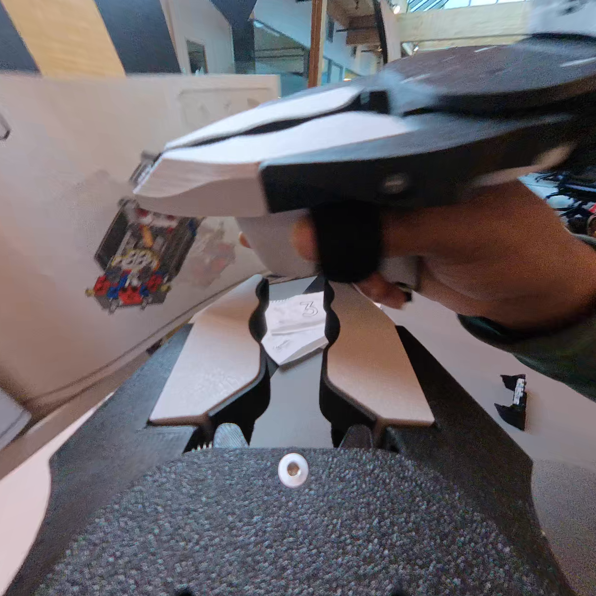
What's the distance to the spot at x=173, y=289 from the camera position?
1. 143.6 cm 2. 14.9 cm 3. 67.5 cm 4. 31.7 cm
2
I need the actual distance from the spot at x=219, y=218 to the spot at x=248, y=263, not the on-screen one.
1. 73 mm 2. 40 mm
2
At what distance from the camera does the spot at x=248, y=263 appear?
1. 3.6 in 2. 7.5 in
2
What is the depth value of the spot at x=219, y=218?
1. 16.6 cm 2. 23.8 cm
1
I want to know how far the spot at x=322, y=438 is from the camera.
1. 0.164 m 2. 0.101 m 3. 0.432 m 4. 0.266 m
4
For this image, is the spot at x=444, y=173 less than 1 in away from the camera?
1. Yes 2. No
2
